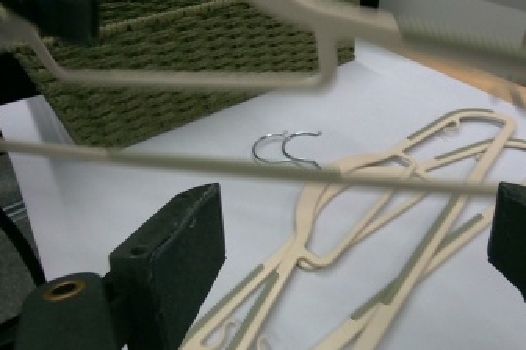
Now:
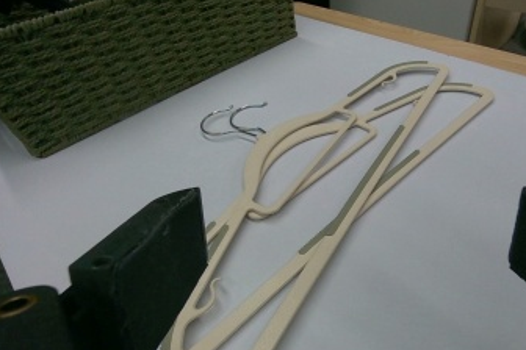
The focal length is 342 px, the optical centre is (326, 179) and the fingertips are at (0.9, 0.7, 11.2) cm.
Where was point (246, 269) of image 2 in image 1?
[295, 328]
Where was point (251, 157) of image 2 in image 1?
[304, 194]
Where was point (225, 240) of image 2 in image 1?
[274, 291]
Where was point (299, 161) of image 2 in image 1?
[355, 207]
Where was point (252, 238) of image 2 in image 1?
[303, 290]
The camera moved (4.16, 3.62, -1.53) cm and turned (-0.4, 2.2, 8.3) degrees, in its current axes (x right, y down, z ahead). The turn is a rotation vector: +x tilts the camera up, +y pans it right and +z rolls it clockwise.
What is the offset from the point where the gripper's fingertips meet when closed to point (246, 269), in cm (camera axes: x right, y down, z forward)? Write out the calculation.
Match in image 1: (295, 328)
Lens distortion: small
Without the rotation = (295, 328) rotated by (0.4, -2.2, -8.3) degrees = (304, 329)
Shift in y = 329 - 269 = 60 px
Pixels from centre = 329 - 179 = 150 px
Depth = (focal length * move down - pixels from centre * move ahead) / shift = (342 * 3.62 - 150 * (-1.53)) / 60 = (1238.04 - (-229.5)) / 60 = 1467.54 / 60 = 24.5 cm
Right of the camera = (x - centre x) * depth / focal length = (246 - 326) * 24.5 / 342 = -5.7 cm
Down from the camera = (y - centre y) * depth / focal length = (269 - 179) * 24.5 / 342 = 6.4 cm
From the fingertips = (right, down, depth) - fingertips = (-5.7, 6.4, 24.5) - (0.9, 0.7, 11.2) = (-6.6, 5.7, 13.3) cm
Is that point where the fingertips would close? no
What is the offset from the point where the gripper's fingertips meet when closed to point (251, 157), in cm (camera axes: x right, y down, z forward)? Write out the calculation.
Match in image 1: (304, 194)
Lens distortion: small
Without the rotation = (304, 194) rotated by (0.4, -2.2, -8.3) degrees = (293, 196)
Shift in x = 293 - 251 = 42 px
Pixels from centre = 293 - 326 = -33 px
Depth = (focal length * move right - pixels from centre * move ahead) / shift = (342 * 4.16 - (-33) * (-1.53)) / 42 = (1422.72 - 50.49) / 42 = 1372.23 / 42 = 32.7 cm
Right of the camera = (x - centre x) * depth / focal length = (251 - 326) * 32.7 / 342 = -7.2 cm
Down from the camera = (y - centre y) * depth / focal length = (157 - 179) * 32.7 / 342 = -2.1 cm
From the fingertips = (right, down, depth) - fingertips = (-7.2, -2.1, 32.7) - (0.9, 0.7, 11.2) = (-8.1, -2.8, 21.5) cm
Is that point where the fingertips would close? no
